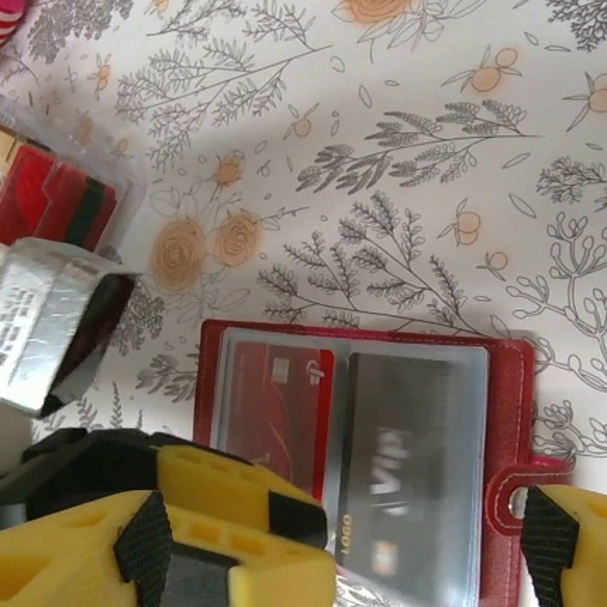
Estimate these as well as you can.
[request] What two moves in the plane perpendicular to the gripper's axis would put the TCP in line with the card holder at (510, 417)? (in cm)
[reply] right 6.1; down 5.0
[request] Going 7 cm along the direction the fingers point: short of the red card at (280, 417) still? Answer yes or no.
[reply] Yes.
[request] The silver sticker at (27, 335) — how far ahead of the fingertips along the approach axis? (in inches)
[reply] 2.0
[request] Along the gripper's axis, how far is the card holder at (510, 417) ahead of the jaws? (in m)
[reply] 0.094
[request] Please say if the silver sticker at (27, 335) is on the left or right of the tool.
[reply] left
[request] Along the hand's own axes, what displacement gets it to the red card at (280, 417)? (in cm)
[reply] left 2.7; down 7.7; forward 13.0
